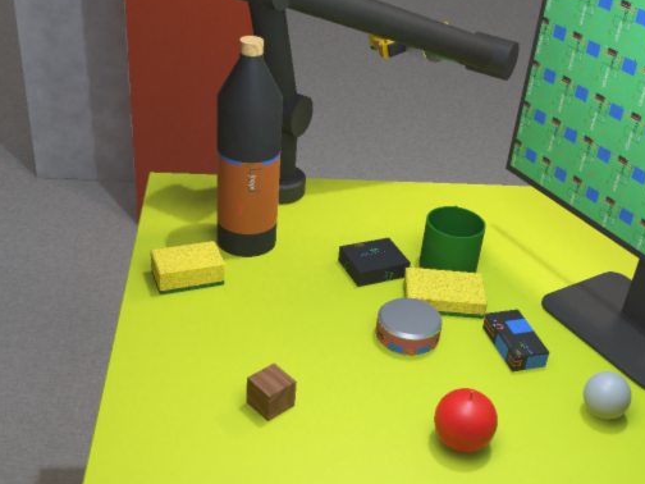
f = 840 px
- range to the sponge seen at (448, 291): 1.143m.
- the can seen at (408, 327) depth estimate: 1.060m.
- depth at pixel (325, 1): 1.168m.
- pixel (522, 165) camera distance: 1.251m.
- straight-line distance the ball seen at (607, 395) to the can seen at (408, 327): 0.255m.
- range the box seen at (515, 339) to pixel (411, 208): 0.375m.
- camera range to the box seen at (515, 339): 1.066m.
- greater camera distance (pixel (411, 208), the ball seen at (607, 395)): Pixel (411, 208).
